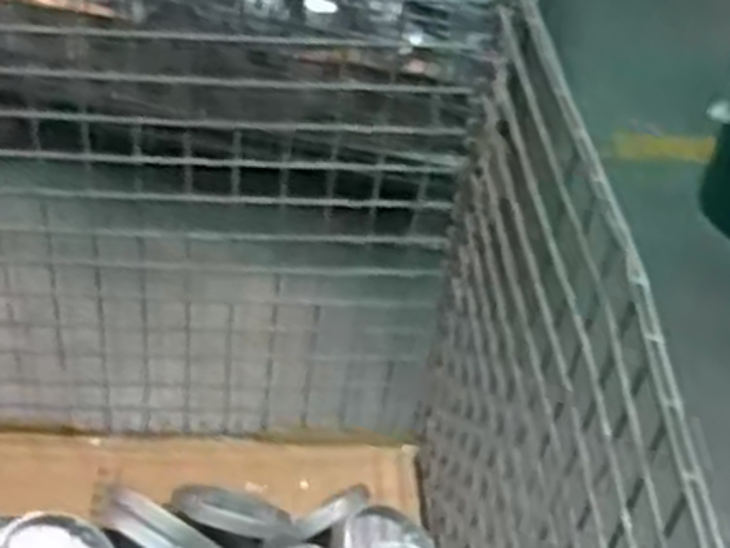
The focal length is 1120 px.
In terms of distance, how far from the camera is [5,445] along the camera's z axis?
1401 mm

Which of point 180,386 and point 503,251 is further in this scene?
point 180,386

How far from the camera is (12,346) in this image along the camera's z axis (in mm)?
1332

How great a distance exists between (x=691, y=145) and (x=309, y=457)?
47.88 inches

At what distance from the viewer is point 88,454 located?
4.639ft

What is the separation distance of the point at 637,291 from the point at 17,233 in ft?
2.413

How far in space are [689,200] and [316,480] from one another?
1018mm

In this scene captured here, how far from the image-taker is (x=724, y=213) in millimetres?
2110

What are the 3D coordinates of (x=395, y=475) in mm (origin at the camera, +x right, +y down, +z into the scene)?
(40, 261, 1446)

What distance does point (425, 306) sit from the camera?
1328 millimetres

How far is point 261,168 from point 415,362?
363 mm

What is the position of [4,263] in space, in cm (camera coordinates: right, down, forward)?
(-39.8, -1.2, 123.1)

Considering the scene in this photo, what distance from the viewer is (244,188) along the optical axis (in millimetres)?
1177

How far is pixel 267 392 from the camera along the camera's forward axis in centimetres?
141.3

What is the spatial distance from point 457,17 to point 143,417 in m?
0.773

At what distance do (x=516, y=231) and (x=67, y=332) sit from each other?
0.602 metres

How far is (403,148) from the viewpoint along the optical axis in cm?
116.5

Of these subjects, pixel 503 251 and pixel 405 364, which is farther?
pixel 405 364

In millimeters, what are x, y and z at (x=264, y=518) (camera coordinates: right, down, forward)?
(-116, 282, 1289)

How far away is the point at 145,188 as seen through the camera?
3.853 ft
